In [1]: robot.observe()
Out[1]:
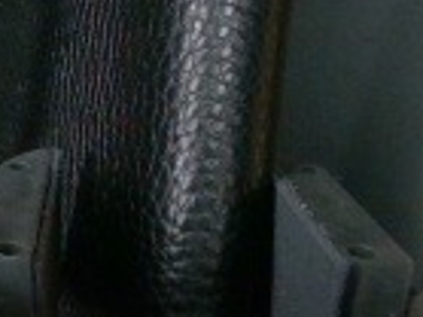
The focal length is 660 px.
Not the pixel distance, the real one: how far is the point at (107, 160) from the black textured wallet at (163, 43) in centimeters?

2.1 centimeters

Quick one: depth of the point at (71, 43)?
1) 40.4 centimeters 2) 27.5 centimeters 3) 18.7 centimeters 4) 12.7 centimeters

4)

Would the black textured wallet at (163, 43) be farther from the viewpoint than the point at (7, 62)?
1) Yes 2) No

2)

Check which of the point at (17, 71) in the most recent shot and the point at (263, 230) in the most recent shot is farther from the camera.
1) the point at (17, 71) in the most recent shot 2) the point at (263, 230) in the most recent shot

1)

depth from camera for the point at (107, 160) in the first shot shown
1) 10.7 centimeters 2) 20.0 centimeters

1)

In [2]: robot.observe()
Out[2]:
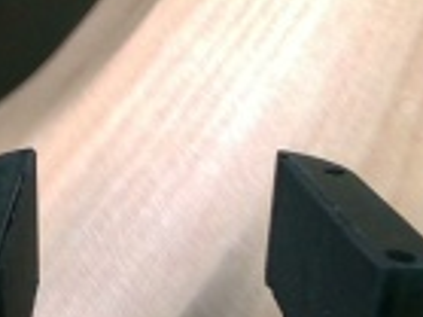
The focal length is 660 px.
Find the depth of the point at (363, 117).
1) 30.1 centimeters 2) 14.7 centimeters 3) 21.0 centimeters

2)

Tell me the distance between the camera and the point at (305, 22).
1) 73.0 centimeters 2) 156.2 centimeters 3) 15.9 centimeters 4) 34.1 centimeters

3)

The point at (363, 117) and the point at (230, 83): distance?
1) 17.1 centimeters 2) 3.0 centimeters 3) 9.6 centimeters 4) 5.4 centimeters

2)

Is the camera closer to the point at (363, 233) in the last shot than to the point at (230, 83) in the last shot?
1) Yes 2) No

1)

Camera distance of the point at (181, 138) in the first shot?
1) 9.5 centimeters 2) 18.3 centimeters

1)

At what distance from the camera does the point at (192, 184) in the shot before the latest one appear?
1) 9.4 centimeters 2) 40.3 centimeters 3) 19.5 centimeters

1)

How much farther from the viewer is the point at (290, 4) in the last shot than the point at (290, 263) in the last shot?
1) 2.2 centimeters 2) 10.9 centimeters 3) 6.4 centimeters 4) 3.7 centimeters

3)

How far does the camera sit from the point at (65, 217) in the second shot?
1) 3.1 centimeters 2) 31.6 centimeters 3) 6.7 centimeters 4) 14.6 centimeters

4)

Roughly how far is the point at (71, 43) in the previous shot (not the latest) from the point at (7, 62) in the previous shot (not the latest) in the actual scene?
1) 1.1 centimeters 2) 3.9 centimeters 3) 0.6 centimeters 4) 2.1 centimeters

2)

